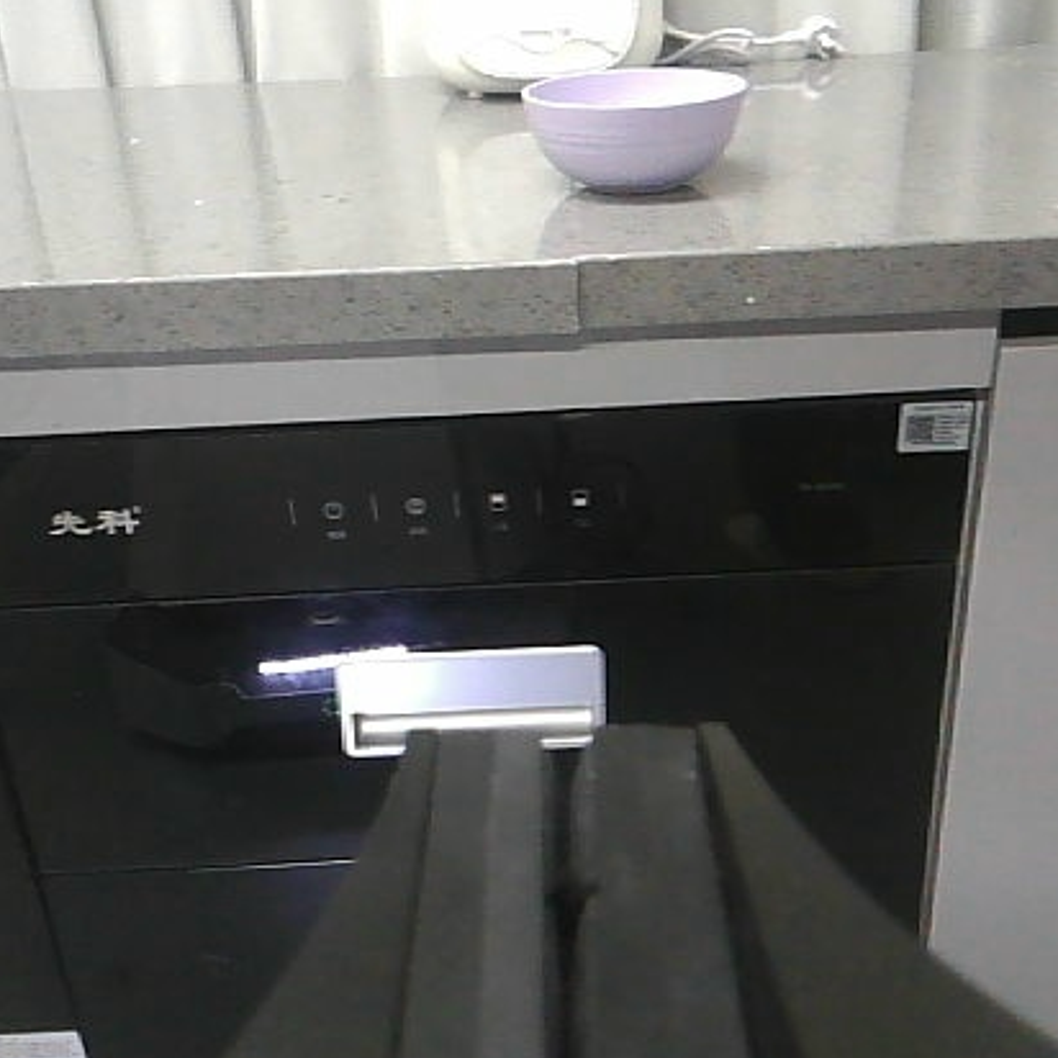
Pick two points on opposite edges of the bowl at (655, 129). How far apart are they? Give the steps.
Physical span ~ 11.7 cm
Endpoints: (534, 137), (734, 125)
Span in the image = sqrt((734 - 534)**2 + (137 - 125)**2) = 200 px
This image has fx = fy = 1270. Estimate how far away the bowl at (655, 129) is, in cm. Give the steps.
Depth = focal length * physical span / span in the image = 1270 * 11.7 / 200 = 74.3 cm
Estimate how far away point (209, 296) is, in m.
0.663
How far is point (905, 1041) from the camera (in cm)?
7.0
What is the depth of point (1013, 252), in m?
0.660
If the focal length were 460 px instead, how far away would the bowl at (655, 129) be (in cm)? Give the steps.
Depth = focal length * physical span / span in the image = 460 * 11.7 / 200 = 26.9 cm
